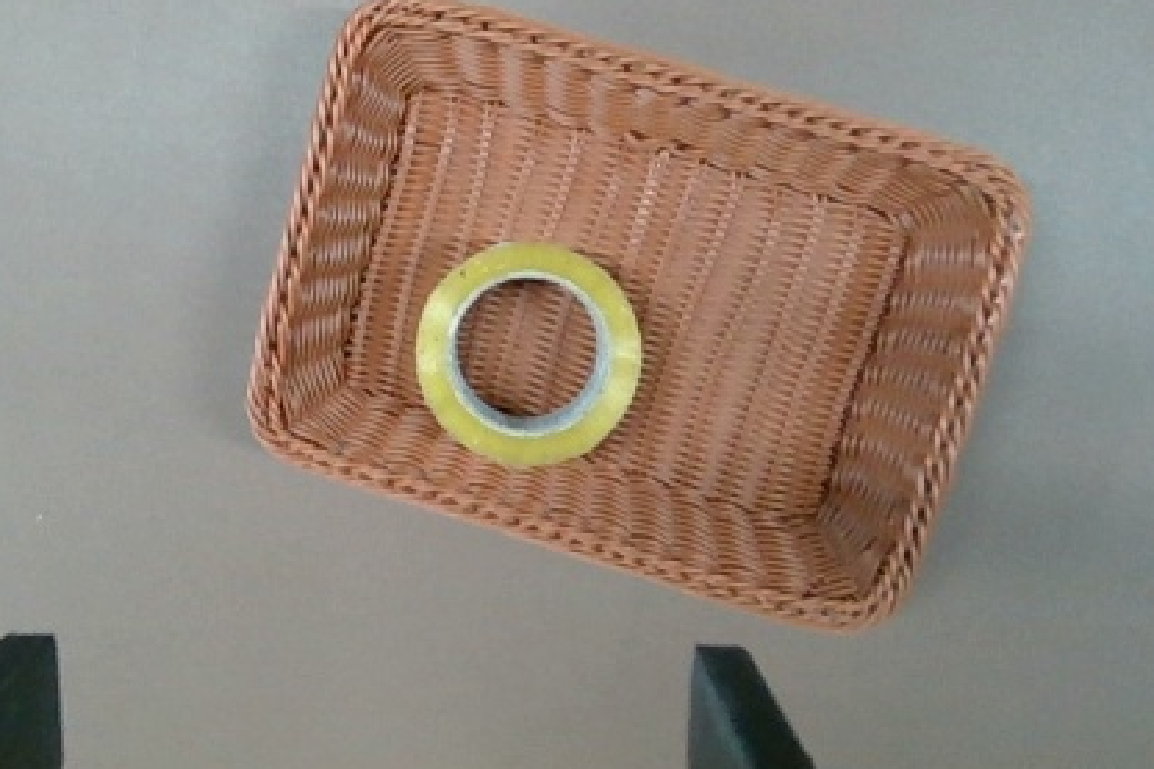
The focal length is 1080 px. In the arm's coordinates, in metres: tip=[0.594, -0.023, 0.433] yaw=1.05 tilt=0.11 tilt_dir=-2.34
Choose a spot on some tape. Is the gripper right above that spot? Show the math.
Tape: at (525, 353)
Spot straight below the gripper: (508, 361)
Gap right in the image ≈ 0.009 m
Gap up in the image ≈ 0.004 m
Image right, in the arm's axes = (cos(yaw), sin(yaw)) = (cos(1.05), sin(1.05)) = (0.498, 0.867)
Image up, in the arm's axes = (-sin(yaw), cos(yaw)) = (-0.867, 0.498)
Move = gap right × image right + gap up × image up = 0.009 × (0.498, 0.867) + 0.004 × (-0.867, 0.498) = (0.001, 0.010) m
New position = tip + move = (0.594, -0.023) + (0.001, 0.010) = (0.595, -0.013) m
Length of the move = √(0.001² + 0.010²) = 0.010 m
Lined up (within 0.02 m)? 0.010 < 0.02, so yes
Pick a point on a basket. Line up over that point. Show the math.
Basket: at (950, 384)
Spot straight below the gripper: (508, 361)
Gap right in the image ≈ 0.213 m
Gap up in the image ≈ -0.003 m
Image right, in the arm's axes = (cos(yaw), sin(yaw)) = (cos(1.05), sin(1.05)) = (0.498, 0.867)
Image up, in the arm's axes = (-sin(yaw), cos(yaw)) = (-0.867, 0.498)
Move = gap right × image right + gap up × image up = 0.213 × (0.498, 0.867) + (-0.003) × (-0.867, 0.498) = (0.109, 0.183) m
New position = tip + move = (0.594, -0.023) + (0.109, 0.183) = (0.703, 0.160) m
Length of the move = √(0.109² + 0.183²) = 0.213 m
Lined up before the move (within 0.02 m)? 0.213 ≥ 0.02, so no
